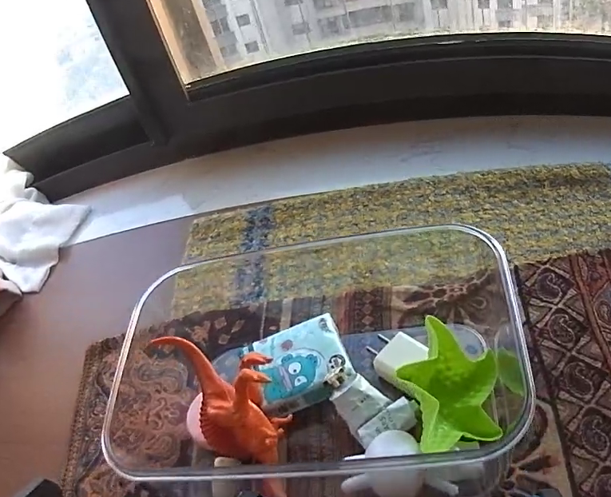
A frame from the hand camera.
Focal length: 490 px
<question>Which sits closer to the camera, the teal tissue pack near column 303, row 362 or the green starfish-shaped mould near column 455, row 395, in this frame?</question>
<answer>It's the green starfish-shaped mould.</answer>
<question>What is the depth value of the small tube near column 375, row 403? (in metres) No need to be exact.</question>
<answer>0.28 metres.</answer>
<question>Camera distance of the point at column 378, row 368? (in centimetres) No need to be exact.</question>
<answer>Approximately 30 centimetres.</answer>
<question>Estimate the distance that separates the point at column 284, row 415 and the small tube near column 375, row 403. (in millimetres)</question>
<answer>About 63 millimetres.</answer>
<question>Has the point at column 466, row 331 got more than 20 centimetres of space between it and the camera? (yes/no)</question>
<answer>Yes</answer>
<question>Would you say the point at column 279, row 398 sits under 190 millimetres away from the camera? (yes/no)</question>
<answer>No</answer>
